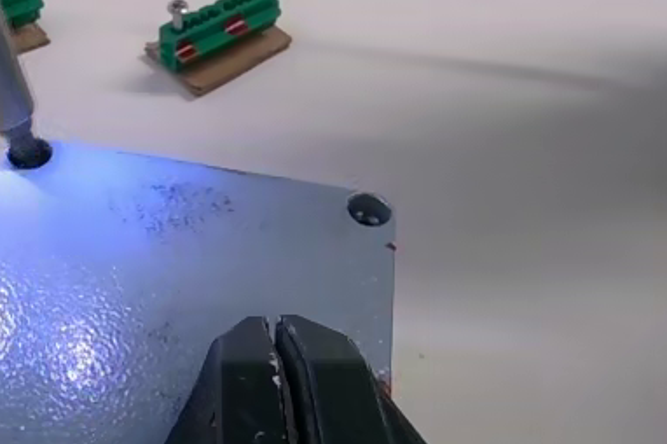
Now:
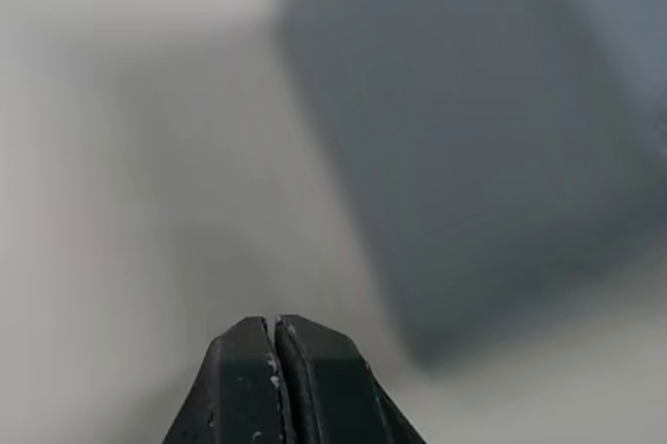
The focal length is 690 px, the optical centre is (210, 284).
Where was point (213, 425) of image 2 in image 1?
on the gripper
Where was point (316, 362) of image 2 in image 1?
on the gripper
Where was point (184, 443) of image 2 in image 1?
on the gripper
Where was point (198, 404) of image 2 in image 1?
on the gripper
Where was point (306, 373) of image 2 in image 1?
on the gripper
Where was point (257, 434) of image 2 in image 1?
on the gripper
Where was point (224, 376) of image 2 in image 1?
on the gripper
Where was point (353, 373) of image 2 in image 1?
on the gripper
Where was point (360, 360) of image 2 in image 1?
on the gripper
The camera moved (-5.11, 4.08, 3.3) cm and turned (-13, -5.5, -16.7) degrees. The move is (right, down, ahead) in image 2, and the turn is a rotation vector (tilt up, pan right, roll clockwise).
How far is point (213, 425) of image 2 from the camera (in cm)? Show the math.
Same point in image 1: it moves with the camera, so can't triangulate
Estimated depth ≈ 6.8 cm
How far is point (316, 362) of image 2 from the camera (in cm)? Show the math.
Same point in image 1: it moves with the camera, so can't triangulate
Estimated depth ≈ 7.5 cm
